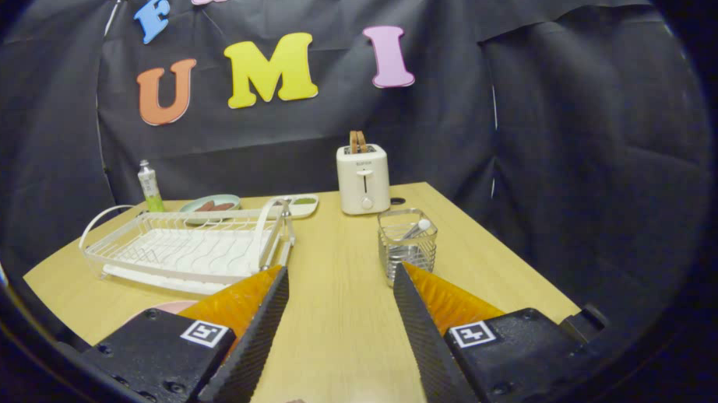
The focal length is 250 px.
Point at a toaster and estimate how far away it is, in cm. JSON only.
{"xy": [362, 178], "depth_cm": 57.6}
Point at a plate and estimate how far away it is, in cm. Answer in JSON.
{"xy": [170, 306], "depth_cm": 23.5}
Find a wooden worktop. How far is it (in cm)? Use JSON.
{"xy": [338, 335], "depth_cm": 23.1}
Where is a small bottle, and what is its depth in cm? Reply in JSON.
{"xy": [150, 187], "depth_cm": 59.5}
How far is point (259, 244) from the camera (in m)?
0.297
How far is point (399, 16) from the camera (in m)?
0.819
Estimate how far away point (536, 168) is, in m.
0.696
